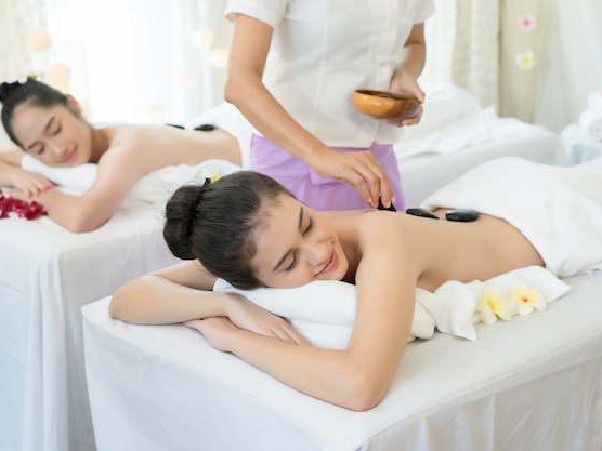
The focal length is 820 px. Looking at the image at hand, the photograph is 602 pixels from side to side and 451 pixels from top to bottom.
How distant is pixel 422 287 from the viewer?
1.50 m

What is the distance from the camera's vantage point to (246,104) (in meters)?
1.54

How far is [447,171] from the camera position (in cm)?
280

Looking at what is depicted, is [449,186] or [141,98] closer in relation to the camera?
[449,186]

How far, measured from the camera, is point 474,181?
187 centimetres

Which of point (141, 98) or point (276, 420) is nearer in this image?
point (276, 420)

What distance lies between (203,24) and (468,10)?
138 cm

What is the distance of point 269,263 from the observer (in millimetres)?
1311

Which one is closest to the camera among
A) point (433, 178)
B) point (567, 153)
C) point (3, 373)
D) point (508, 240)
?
point (508, 240)

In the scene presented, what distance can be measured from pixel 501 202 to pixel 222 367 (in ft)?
2.56

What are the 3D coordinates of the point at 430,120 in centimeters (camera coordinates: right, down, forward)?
(49, -40, 312)

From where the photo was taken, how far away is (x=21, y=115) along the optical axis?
2249mm

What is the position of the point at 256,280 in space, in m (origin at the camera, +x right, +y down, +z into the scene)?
(-0.07, 0.09, 1.36)

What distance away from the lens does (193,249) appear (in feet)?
4.42

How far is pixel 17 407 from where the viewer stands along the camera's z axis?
6.61ft

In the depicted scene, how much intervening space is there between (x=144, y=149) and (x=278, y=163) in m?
0.75

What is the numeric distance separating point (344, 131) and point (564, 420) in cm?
71

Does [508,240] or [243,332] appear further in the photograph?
[508,240]

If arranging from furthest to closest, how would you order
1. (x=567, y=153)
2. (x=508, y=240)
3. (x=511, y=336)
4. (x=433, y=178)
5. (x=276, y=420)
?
(x=567, y=153)
(x=433, y=178)
(x=508, y=240)
(x=511, y=336)
(x=276, y=420)

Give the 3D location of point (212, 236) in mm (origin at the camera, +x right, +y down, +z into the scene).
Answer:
(-141, 17, 1302)

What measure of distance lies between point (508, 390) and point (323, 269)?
35 centimetres

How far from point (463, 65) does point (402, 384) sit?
9.86 ft

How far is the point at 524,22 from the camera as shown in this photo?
12.6 ft
